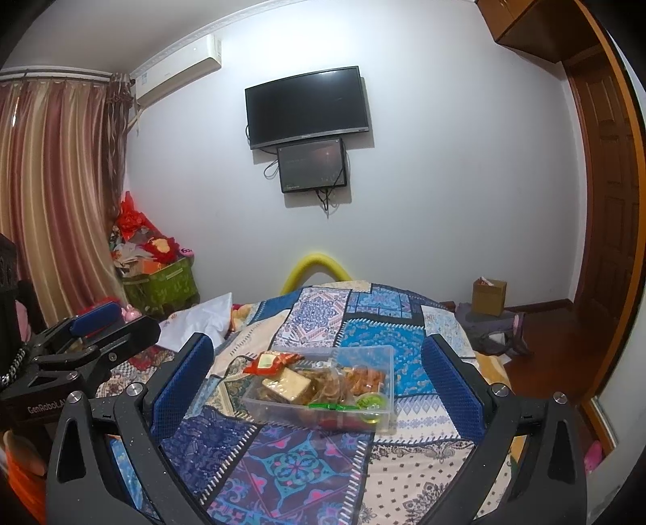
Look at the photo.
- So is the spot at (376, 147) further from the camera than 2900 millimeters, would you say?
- No
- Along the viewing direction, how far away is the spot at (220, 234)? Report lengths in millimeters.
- 1682 millimeters
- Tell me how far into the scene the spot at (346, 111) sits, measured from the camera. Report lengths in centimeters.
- 120.3 centimeters
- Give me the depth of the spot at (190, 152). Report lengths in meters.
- 1.532 meters
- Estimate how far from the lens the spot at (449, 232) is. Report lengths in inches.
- 53.9 inches
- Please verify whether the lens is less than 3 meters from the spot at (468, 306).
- Yes
